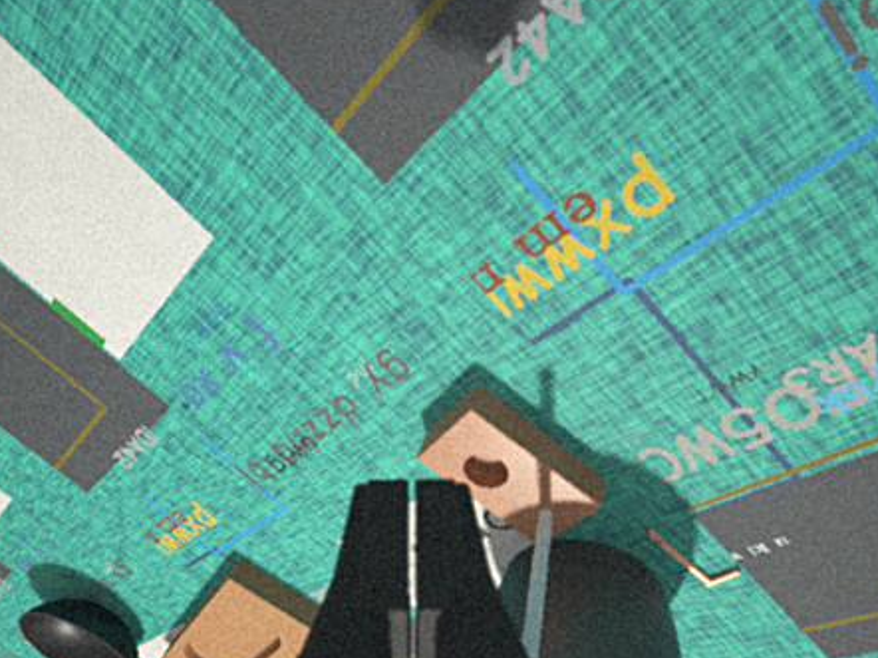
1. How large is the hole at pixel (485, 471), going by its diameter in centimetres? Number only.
2
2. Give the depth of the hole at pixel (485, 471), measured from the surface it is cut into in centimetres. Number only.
1
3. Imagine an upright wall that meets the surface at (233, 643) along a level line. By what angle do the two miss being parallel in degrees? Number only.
90
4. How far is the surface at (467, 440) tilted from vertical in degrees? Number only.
90
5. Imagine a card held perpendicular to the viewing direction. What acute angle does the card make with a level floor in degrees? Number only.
33
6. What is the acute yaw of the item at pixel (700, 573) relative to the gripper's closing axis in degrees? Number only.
38
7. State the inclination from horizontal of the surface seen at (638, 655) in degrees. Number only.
89
